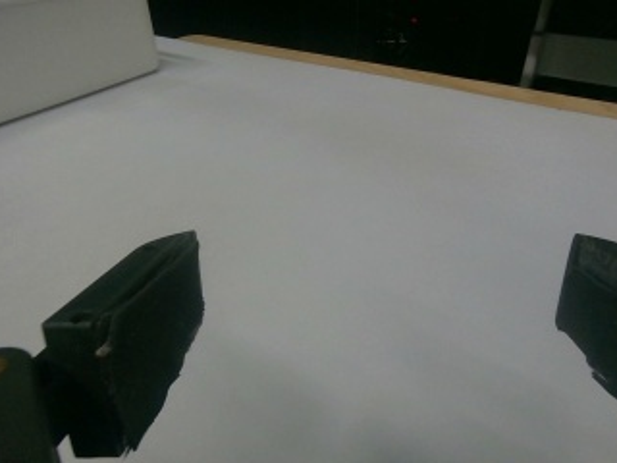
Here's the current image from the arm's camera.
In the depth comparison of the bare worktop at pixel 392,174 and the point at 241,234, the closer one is the point at 241,234.
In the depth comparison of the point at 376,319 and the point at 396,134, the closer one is the point at 376,319.
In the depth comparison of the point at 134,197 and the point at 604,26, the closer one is the point at 134,197.
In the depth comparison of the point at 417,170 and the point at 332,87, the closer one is the point at 417,170.
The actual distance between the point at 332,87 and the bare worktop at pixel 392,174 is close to 18.1 centimetres.
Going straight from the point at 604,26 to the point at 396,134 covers 155.2 centimetres.
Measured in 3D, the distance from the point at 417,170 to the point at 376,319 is 14.1 centimetres.
